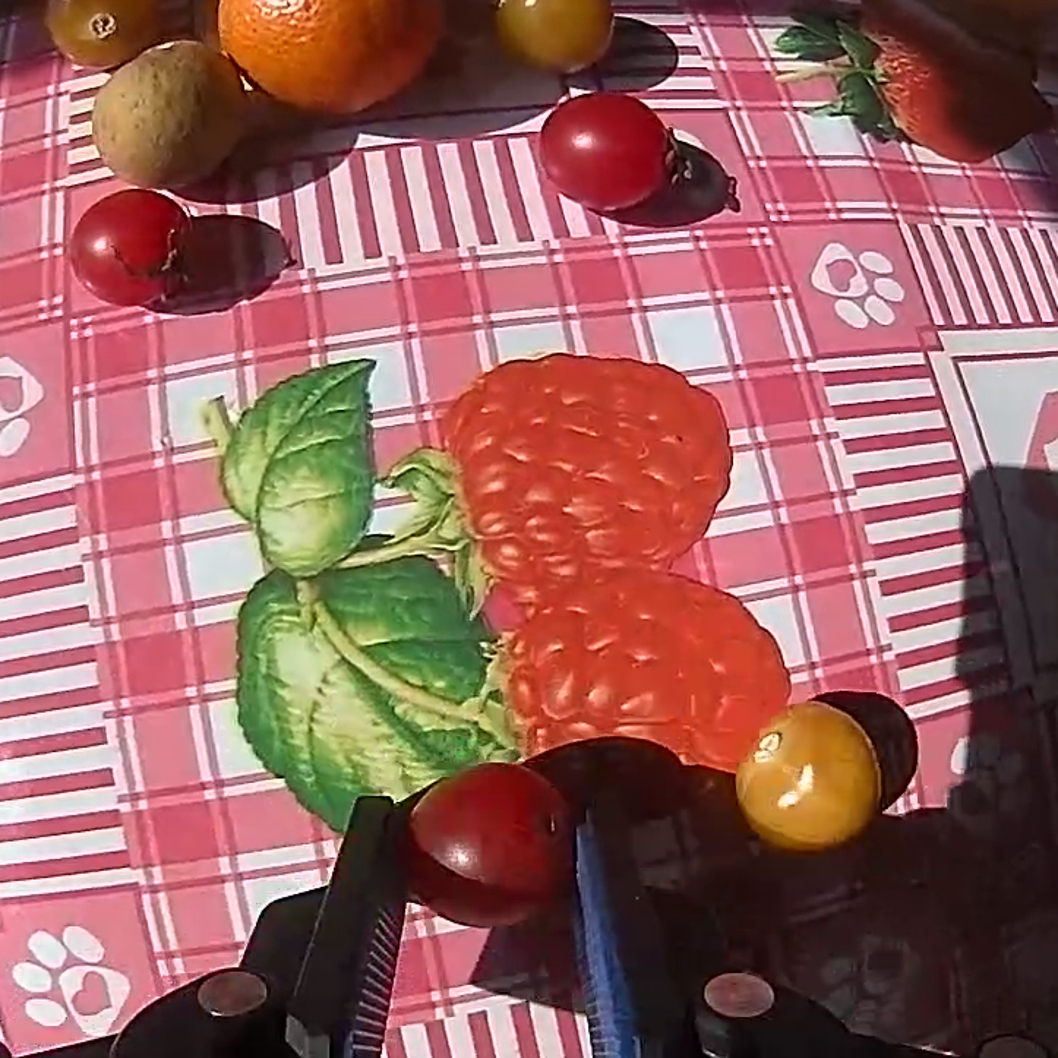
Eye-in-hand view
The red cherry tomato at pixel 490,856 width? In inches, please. approx. 0.8 in
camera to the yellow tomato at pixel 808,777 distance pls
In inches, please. approx. 4.7 in
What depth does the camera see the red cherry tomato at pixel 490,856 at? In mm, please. approx. 108 mm
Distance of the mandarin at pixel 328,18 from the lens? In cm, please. approx. 12.0 cm
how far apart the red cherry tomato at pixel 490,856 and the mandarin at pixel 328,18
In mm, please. approx. 126 mm
